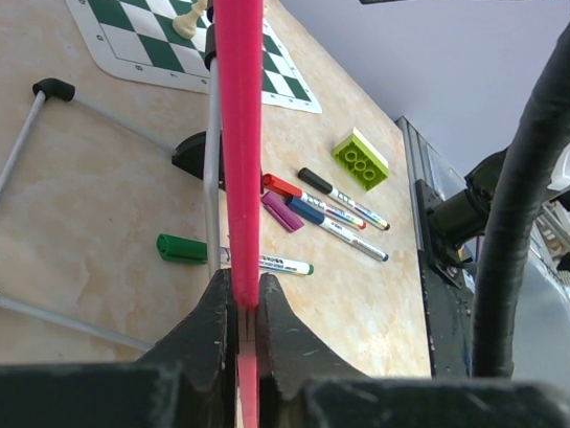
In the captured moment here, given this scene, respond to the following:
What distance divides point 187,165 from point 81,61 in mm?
104

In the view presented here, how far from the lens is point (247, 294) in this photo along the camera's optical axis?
108mm

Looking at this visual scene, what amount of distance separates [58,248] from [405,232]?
443 millimetres

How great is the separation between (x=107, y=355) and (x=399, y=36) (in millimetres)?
754

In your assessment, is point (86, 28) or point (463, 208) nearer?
point (86, 28)

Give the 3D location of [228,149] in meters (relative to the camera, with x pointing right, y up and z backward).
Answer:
(-0.010, 0.011, -0.078)

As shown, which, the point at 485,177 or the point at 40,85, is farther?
the point at 485,177

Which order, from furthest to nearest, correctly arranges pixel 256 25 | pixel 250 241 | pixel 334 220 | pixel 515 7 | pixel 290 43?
pixel 515 7, pixel 290 43, pixel 334 220, pixel 250 241, pixel 256 25

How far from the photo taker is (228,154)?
7.9cm

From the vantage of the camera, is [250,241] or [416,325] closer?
[250,241]

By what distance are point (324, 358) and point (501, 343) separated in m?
0.036

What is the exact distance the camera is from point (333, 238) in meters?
0.433

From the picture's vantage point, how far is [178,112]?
0.361 metres

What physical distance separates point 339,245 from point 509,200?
1.150 feet

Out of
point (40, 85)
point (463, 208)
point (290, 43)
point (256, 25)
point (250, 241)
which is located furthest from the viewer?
point (290, 43)

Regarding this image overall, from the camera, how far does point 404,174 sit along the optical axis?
2.307 ft

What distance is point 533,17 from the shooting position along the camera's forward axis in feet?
2.497

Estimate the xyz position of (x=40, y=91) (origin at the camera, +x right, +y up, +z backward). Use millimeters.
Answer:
(-147, 74, -261)

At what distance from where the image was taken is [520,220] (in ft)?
0.280

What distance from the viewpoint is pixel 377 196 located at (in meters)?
0.574

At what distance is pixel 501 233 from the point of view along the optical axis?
88mm

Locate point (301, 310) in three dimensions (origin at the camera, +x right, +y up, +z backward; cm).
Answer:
(1.2, -7.2, -33.8)

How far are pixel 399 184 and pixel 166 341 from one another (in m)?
0.605
